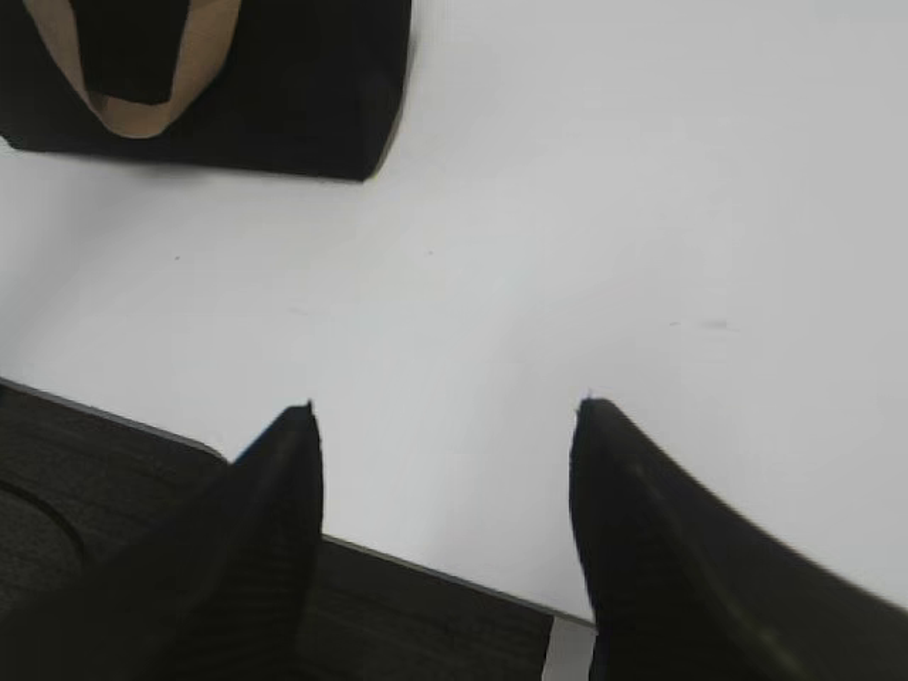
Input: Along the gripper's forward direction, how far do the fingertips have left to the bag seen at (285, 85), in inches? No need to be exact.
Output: That'd be 12 in.
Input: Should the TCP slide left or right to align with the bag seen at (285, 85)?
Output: My answer: left.
